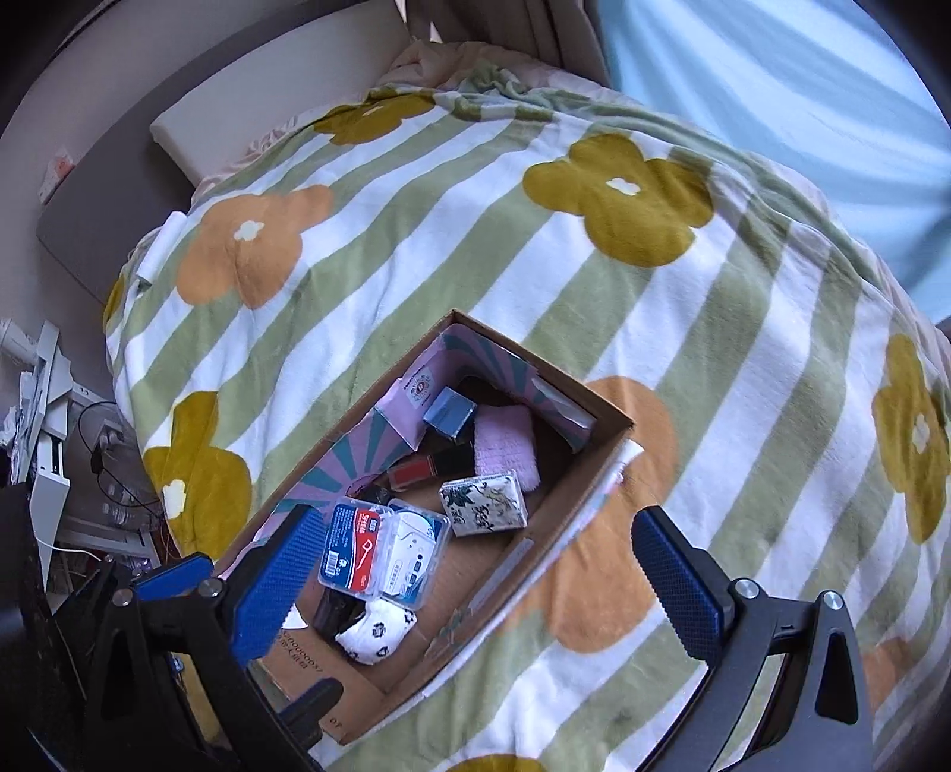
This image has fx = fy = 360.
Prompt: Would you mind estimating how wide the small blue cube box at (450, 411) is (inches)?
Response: Best guess: 1.4 in.

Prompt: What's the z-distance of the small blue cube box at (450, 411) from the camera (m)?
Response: Close to 0.315 m.

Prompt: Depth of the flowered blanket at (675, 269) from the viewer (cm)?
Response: 34.0 cm from the camera.

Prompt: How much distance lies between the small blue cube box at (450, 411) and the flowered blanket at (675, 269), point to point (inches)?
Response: About 11.4 in.

